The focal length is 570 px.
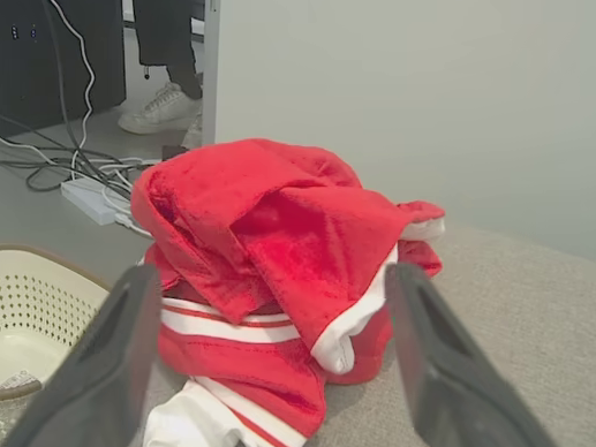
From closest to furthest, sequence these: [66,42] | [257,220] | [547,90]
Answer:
[257,220], [547,90], [66,42]

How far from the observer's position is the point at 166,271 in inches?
12.50

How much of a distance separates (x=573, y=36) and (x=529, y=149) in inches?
5.72

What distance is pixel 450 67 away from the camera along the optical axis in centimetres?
76.0

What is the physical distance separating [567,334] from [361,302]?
17.6 cm

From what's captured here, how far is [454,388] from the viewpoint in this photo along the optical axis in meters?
0.08

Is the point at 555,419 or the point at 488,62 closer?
the point at 555,419

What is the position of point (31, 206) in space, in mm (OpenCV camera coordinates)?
(-615, -39, 1304)

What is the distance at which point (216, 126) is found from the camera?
0.96 meters

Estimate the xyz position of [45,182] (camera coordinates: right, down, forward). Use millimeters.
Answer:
(-636, -104, 1425)

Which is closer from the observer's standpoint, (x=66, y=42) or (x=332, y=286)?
(x=332, y=286)

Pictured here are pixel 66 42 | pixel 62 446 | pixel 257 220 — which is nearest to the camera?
pixel 62 446

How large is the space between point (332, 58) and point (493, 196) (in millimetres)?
301

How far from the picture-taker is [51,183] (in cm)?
143.0

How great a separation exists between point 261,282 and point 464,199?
58.1 centimetres

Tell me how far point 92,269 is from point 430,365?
3.576 ft

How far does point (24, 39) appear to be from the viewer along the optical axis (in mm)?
1558

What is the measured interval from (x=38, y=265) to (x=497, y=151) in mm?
687

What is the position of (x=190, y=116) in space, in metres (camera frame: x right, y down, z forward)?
(-0.343, -0.345, 1.843)

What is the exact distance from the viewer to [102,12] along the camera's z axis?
5.977 feet

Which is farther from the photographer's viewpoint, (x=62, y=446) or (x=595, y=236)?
(x=595, y=236)

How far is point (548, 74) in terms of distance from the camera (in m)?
0.71

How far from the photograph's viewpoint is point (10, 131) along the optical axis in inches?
63.74
